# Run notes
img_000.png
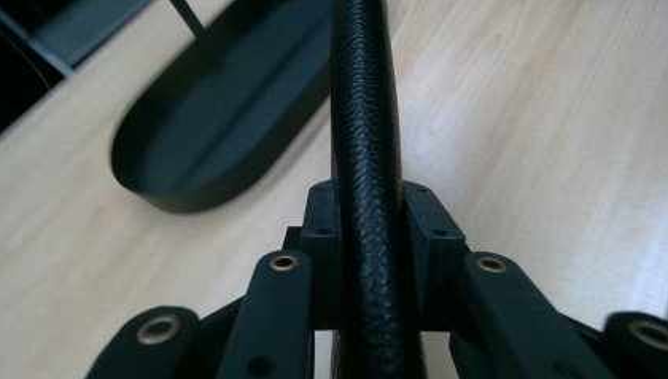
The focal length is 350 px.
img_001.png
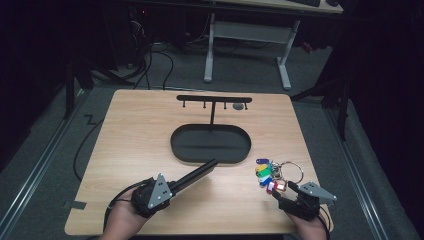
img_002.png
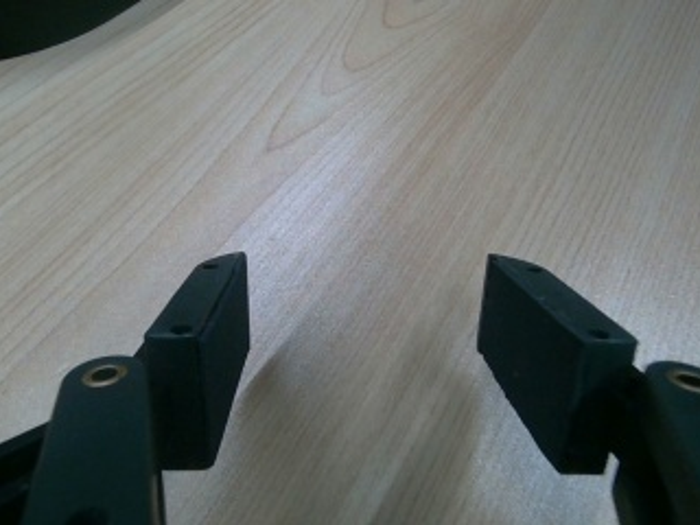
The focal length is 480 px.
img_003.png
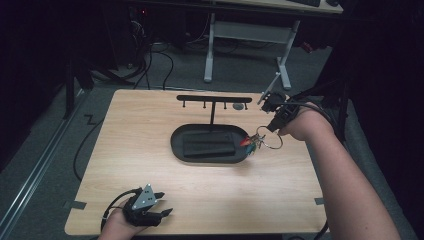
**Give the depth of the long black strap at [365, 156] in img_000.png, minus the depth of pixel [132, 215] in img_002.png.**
-3.6 cm.

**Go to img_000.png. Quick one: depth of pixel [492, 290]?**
Roughly 6.4 cm.

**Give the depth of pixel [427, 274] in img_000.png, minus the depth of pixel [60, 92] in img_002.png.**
-7.8 cm.

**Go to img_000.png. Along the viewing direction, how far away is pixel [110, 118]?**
Roughly 35.8 cm.

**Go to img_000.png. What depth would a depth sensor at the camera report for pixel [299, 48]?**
Roughly 32.1 cm.

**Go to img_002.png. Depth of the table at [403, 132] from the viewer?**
Roughly 15.4 cm.

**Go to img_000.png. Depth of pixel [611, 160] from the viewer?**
Roughly 19.1 cm.

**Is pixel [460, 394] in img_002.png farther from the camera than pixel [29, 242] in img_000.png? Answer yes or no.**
No.

